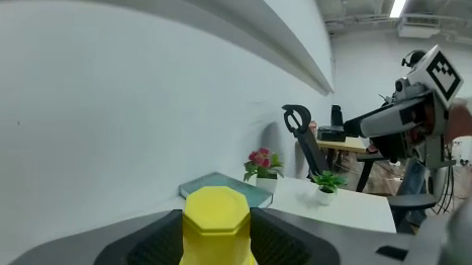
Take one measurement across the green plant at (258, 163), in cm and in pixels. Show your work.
Actual span ≈ 11.3 cm
Edges: (245, 165), (281, 162)
Apparent span = √((281 − 245)² + (165 − 162)²) = 36 px
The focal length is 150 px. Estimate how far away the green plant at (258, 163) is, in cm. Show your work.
Distance = focal length × actual span / apparent span = 150 × 11.3 / 36 = 47.1 cm
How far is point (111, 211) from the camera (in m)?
0.336
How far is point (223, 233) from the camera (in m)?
0.082
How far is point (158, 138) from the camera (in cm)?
42.2
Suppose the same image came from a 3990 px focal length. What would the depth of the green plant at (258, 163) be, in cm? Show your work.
Distance = focal length × actual span / apparent span = 3990 × 11.3 / 36 = 1252.4 cm
